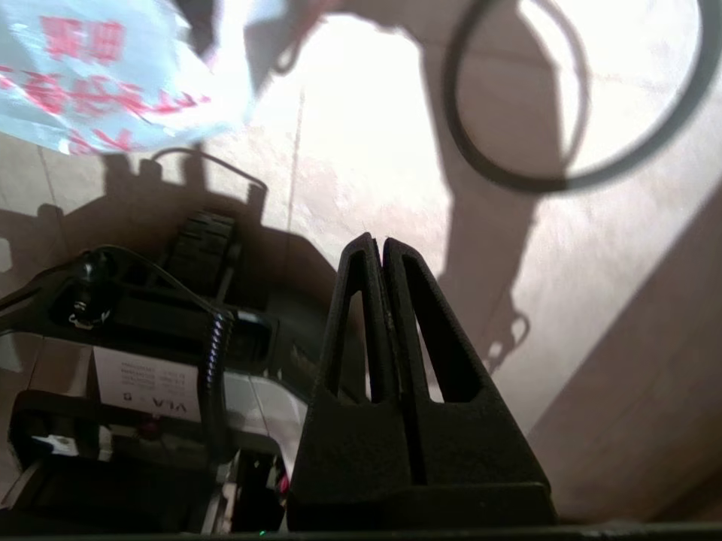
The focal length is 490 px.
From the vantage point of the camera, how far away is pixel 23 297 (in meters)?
0.469

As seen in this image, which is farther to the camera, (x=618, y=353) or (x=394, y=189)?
(x=618, y=353)

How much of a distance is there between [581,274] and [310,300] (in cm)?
37.5

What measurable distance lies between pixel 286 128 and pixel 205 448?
0.359m

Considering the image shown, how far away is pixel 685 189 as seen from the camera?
57.3cm

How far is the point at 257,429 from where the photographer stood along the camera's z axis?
0.492 m

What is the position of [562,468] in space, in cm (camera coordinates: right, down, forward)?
(40.1, 39.6, 98.4)

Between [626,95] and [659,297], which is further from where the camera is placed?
[659,297]

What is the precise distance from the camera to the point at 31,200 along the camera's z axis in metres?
0.627

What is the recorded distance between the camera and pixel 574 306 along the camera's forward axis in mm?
705

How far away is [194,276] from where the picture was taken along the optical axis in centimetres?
53.2

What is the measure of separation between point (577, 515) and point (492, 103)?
3.244 feet

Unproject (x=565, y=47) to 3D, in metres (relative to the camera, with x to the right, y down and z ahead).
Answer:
(0.198, -0.219, 0.482)

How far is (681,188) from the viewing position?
1.882 ft

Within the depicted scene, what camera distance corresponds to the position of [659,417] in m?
0.862

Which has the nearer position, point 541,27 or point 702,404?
point 541,27

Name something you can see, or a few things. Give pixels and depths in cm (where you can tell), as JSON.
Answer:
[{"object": "new bag", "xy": [50, 75], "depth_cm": 26.0}, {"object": "grey hoop", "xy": [577, 97]}]

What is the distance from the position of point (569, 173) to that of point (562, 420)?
510mm
